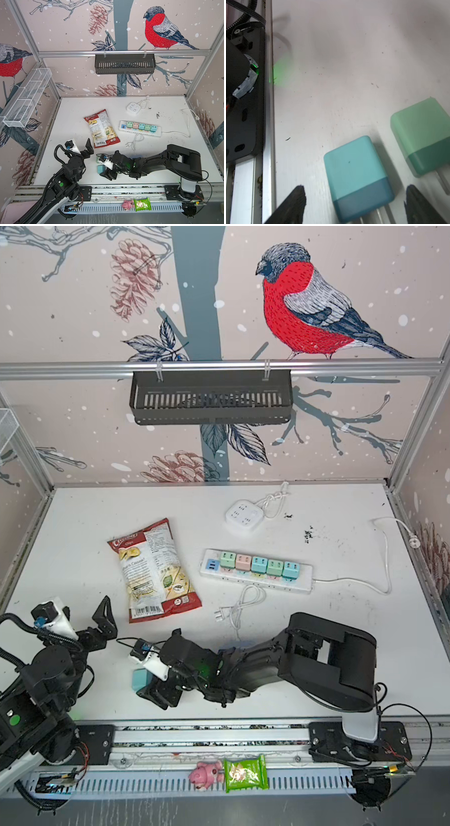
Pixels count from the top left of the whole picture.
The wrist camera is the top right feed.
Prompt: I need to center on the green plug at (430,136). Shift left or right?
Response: It's right for the green plug at (430,136).

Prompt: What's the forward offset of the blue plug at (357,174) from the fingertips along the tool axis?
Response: Still 1.4 centimetres.

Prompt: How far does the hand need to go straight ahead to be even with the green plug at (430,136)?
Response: About 2.3 centimetres along the axis.

